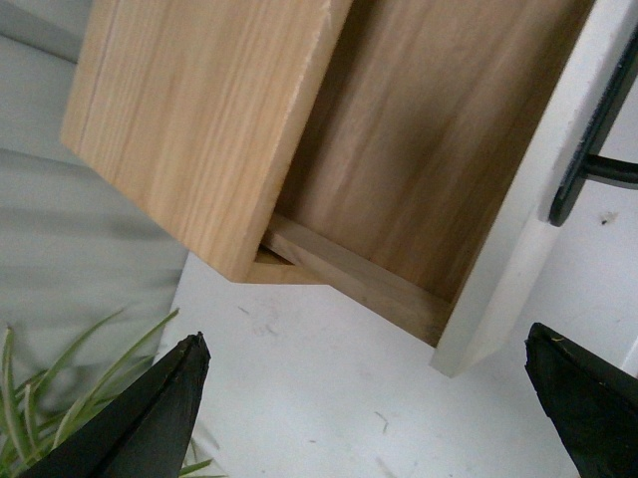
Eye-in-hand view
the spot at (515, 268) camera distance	13.9 centimetres
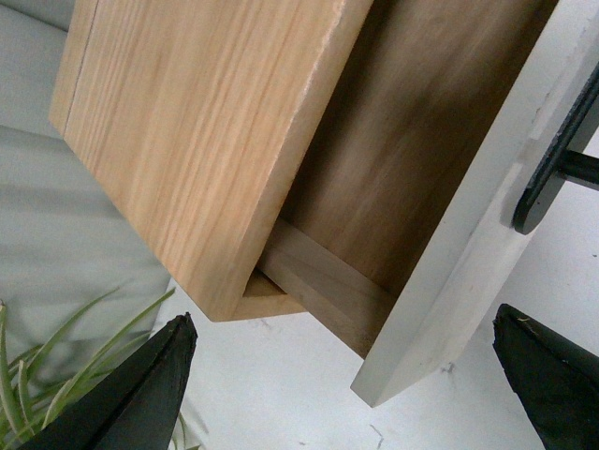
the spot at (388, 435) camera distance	30.6 centimetres
